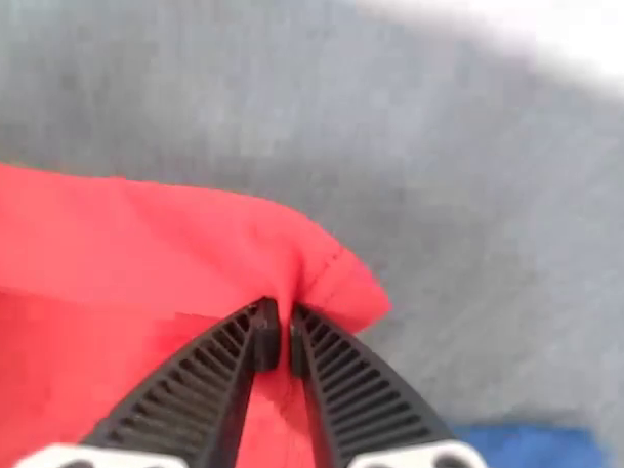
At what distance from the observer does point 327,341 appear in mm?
117

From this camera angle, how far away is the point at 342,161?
29.4cm

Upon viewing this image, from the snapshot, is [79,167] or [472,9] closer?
[79,167]

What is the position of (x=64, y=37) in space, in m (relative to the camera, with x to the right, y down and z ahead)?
(-0.148, -0.117, 0.278)

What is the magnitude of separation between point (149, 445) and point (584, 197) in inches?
13.14

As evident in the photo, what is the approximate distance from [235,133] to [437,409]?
21.0 centimetres

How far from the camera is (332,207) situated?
0.288 metres

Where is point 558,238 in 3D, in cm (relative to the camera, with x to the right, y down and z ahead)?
(16.8, 0.3, 31.4)

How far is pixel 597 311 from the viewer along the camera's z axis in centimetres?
31.4

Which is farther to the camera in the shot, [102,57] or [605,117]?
[605,117]

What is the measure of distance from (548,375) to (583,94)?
0.202 m

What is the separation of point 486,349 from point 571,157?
15.0 cm

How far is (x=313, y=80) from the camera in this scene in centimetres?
29.9

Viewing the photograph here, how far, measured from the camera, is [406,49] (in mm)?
316

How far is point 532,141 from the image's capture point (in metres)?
0.321

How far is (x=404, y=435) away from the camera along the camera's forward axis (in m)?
0.084

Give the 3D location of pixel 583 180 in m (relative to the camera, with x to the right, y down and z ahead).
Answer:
(0.191, -0.038, 0.325)

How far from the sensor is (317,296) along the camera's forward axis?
0.490 ft

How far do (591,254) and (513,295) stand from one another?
0.068m
